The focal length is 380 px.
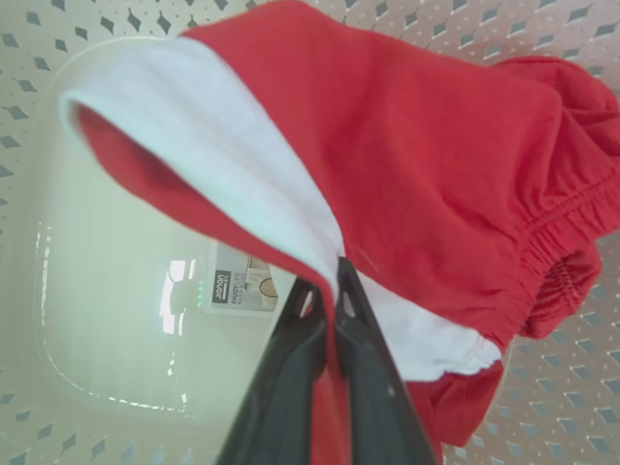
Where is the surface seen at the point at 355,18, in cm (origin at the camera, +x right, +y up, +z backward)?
(2.1, 9.6, -17.2)

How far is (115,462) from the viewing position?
15.0 centimetres

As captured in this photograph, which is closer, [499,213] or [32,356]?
[499,213]

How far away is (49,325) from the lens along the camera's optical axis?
188 millimetres

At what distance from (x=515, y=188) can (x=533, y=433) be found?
0.108 meters

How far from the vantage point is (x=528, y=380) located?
16.9 centimetres

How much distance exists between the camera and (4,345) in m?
0.168

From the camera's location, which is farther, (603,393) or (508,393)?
(508,393)

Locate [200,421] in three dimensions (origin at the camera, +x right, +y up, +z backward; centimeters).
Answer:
(-5.5, -9.6, -18.6)

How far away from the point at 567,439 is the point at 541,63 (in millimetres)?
155

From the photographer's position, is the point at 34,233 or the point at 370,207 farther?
the point at 34,233

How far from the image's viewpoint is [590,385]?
0.142m

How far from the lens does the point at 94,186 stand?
195mm

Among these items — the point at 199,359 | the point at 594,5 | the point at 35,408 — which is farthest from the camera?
the point at 199,359

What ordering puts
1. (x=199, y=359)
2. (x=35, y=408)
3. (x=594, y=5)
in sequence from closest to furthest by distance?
(x=594, y=5) < (x=35, y=408) < (x=199, y=359)

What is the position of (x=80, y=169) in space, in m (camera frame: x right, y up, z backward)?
(-0.114, 0.032, -0.193)

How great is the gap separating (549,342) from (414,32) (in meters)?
0.157

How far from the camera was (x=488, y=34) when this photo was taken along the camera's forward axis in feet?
0.533

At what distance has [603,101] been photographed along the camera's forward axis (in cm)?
14.2

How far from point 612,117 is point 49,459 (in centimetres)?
25.8

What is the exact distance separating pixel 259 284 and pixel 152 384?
7.5cm

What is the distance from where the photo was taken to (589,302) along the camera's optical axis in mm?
153

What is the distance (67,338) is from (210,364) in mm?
72
